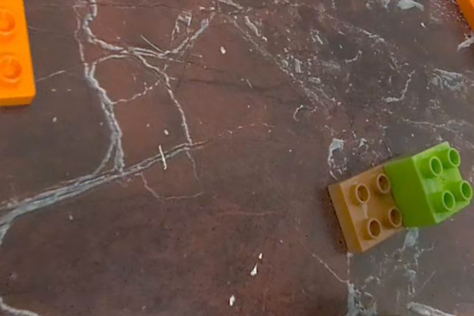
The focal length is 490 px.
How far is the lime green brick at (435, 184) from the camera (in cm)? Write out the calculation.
Physical size ≈ 3.6 cm
Edges: (395, 199), (460, 176)
Size in pixels = √((460 - 395)² + (199 - 176)²) = 69 px
Distance = focal length × physical size / size in pixels = 490 × 3.6 / 69 = 25.6 cm
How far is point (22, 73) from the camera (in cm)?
16.6
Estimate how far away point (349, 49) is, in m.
0.276
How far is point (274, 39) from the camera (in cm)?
24.9
